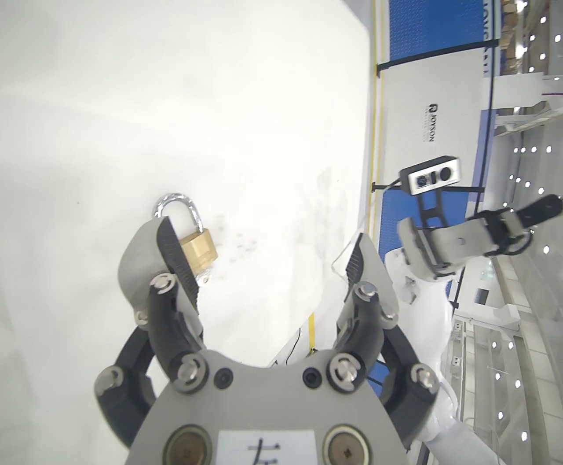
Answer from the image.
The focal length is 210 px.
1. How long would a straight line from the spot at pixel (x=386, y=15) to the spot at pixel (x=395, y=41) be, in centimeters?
My estimate is 28.4 cm.
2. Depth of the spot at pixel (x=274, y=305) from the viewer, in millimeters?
Close to 332 mm.
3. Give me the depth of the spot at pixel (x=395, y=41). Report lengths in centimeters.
I'd say 215.7 cm.
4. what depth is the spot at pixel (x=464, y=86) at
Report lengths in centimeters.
I'd estimate 194.8 cm.
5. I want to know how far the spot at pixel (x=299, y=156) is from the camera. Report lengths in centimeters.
The camera is 31.0 cm from the spot at pixel (x=299, y=156).
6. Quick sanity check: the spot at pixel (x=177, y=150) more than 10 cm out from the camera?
yes
